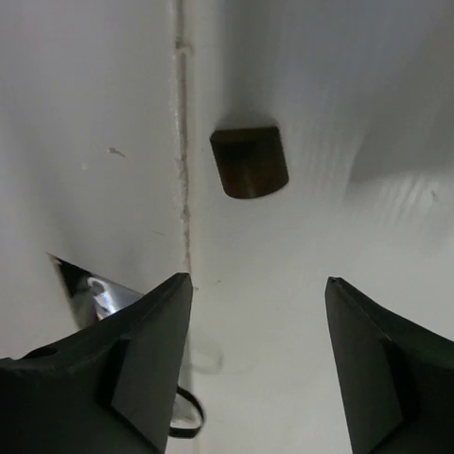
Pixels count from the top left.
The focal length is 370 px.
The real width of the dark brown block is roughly 3.1 cm.
